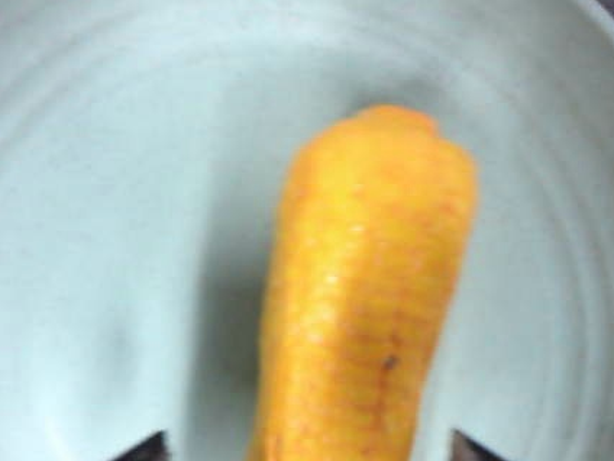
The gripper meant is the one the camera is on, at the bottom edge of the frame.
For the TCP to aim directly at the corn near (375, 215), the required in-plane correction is 0.012 metres to the right and 0.047 metres up.
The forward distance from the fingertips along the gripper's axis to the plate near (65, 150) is 0.038 metres.
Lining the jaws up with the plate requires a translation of 0.055 metres to the left and 0.055 metres up.
